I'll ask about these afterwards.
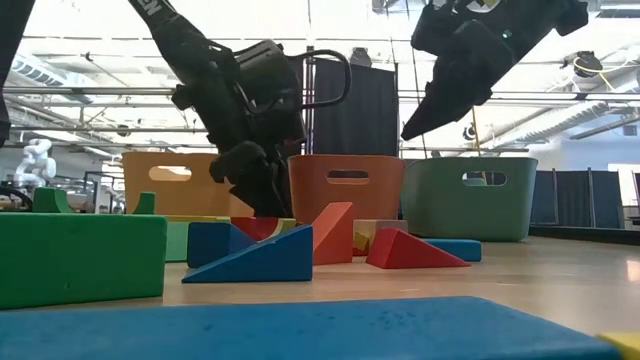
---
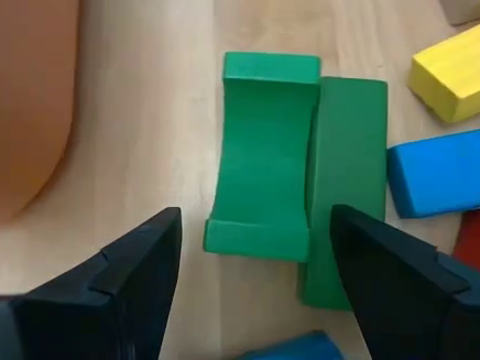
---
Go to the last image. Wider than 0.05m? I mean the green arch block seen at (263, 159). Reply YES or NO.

NO

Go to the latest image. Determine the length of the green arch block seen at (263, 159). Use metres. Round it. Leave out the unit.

0.06

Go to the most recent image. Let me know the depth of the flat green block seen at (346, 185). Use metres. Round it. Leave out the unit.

0.11

